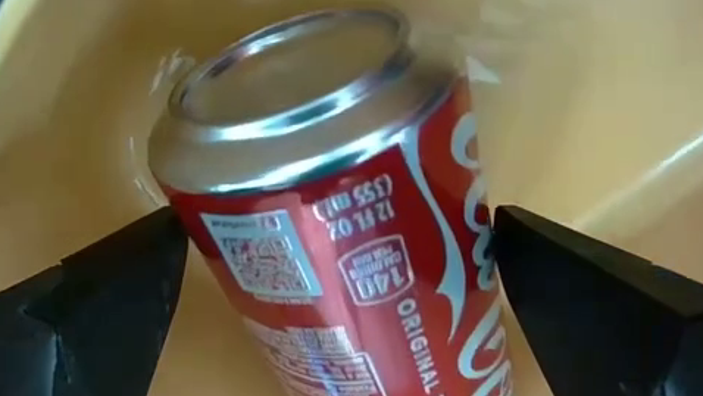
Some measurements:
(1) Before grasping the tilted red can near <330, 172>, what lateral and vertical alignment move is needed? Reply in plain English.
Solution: Depth aside, aligning with the tilted red can near <330, 172> needs a move of 0.4 centimeters to the left and 2.5 centimeters up.
